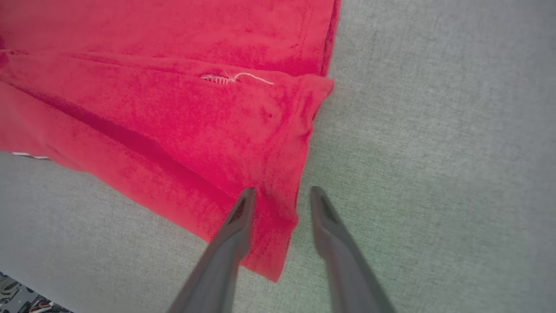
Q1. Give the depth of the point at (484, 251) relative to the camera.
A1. The camera is 0.118 metres from the point at (484, 251).

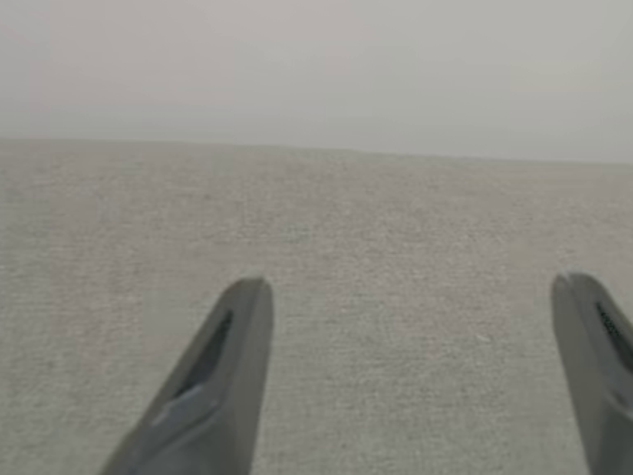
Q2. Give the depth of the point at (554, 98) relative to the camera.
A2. The camera is 0.581 metres from the point at (554, 98).

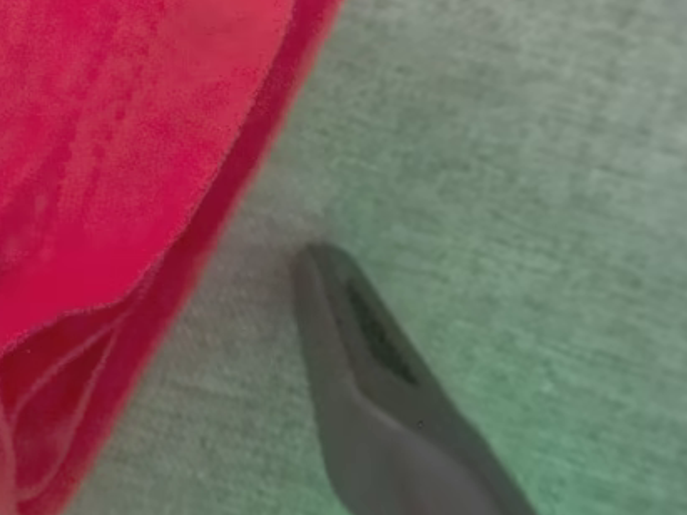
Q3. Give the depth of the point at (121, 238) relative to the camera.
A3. The camera is 0.087 metres from the point at (121, 238).

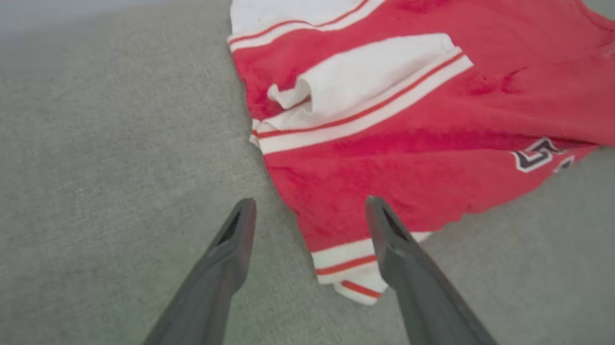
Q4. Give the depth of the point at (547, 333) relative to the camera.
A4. The camera is 0.179 metres from the point at (547, 333).

